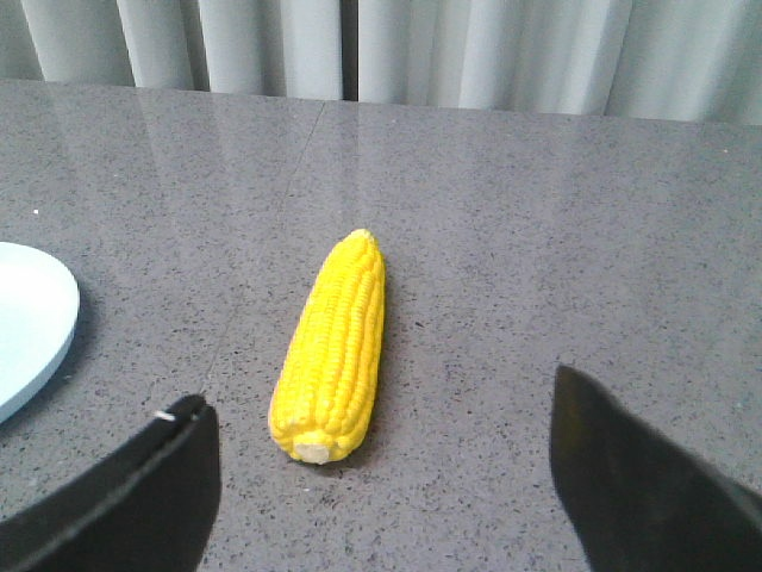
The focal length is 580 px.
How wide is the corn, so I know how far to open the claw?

4.8 centimeters

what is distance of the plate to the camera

39.0 centimeters

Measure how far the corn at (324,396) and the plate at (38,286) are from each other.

23.0 centimeters

